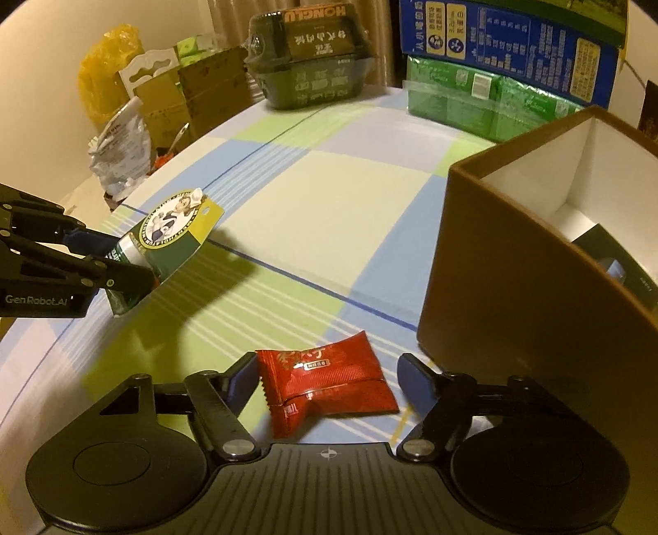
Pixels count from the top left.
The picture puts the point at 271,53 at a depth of 34.3 cm.
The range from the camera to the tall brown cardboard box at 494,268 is 9.2 cm.
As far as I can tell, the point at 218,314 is 20.7 cm from the camera.
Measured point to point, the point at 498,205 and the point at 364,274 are 14.1 cm apart.
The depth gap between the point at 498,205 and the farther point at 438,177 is 20.4 cm.
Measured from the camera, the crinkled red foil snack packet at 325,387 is 14.8 cm away.
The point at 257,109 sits 45.3 cm from the camera.
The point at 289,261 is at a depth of 23.1 cm.
